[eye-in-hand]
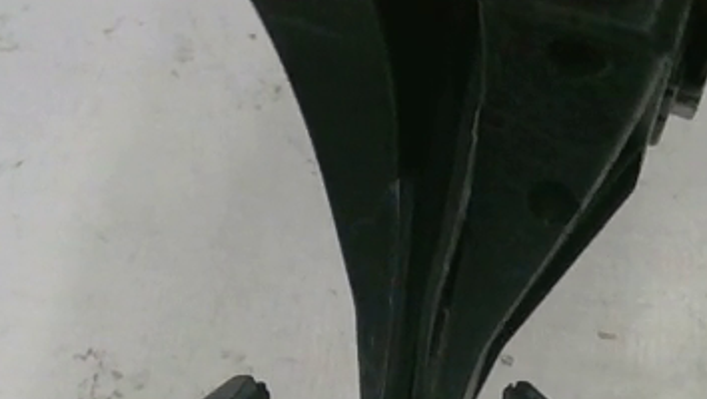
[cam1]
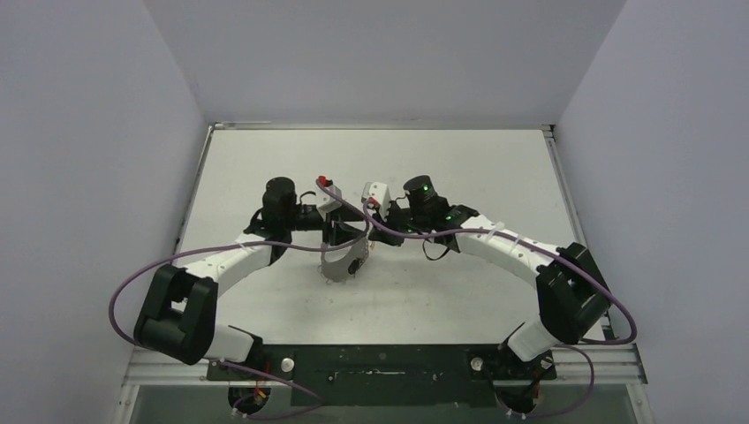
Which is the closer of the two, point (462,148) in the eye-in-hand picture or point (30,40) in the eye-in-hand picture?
Point (462,148) in the eye-in-hand picture.
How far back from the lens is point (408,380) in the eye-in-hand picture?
0.173 m.
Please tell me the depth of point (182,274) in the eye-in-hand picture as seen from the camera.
0.371 m.
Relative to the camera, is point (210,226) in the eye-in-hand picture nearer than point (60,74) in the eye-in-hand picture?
Yes.
